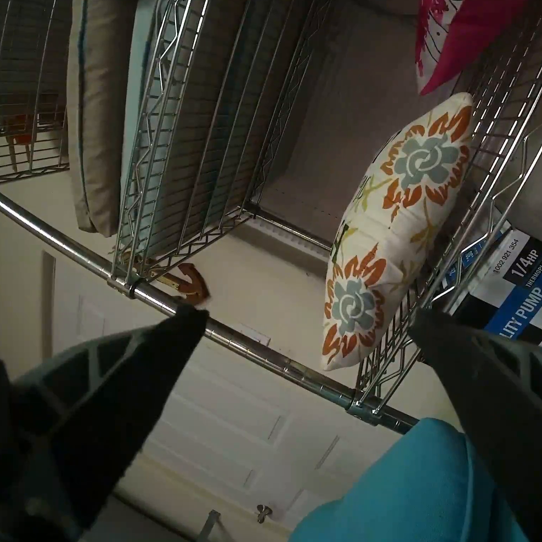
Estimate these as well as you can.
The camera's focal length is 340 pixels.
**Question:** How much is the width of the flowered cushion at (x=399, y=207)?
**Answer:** The flowered cushion at (x=399, y=207): about 10.4 centimetres.

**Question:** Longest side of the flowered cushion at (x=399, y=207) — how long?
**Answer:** Roughly 31.1 centimetres.

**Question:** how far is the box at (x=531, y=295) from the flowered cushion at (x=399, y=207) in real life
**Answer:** I get 17.7 centimetres.

